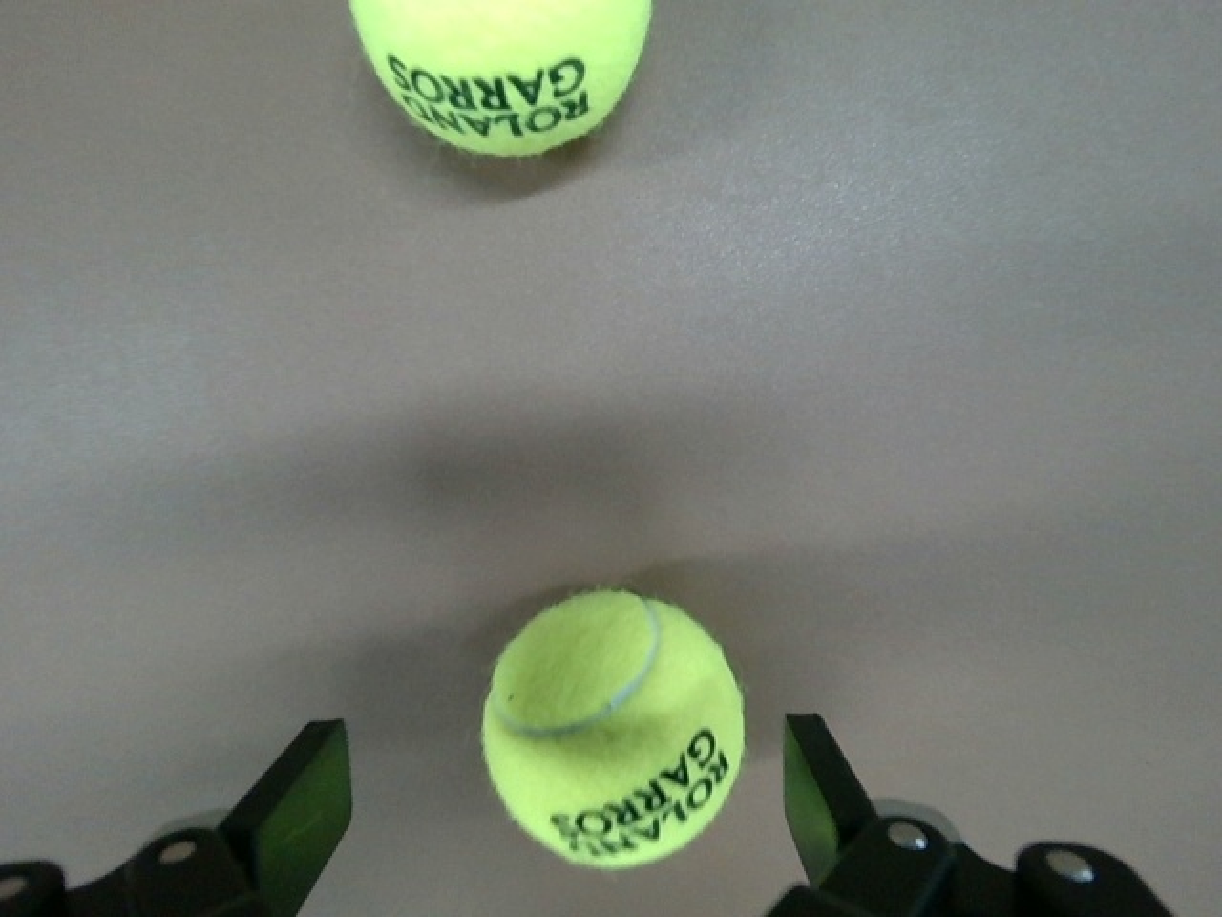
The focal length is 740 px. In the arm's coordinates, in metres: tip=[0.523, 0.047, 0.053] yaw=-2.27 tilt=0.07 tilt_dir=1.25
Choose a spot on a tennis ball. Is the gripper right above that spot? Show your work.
Tennis ball: at (613, 707)
Where the gripper would land: (567, 729)
Error right in the image ~ 0.010 m
Error up in the image ~ 0.005 m
Image right, in the arm's axes = (cos(yaw), sin(yaw)) = (cos(-2.27), sin(-2.27)) = (-0.644, -0.765)
Image up, in the arm's axes = (-sin(yaw), cos(yaw)) = (0.765, -0.644)
Move = error right * image right + error up * image up = 0.010 * (-0.644, -0.765) + 0.005 * (0.765, -0.644) = (-0.003, -0.011) m
New position = tip + move = (0.523, 0.047) + (-0.003, -0.011) = (0.520, 0.036) m
Length of the move = sqrt((-0.003)**2 + (-0.011)**2) = 0.011 m
Lined up (within 0.02 m)? 0.011 < 0.02, so yes
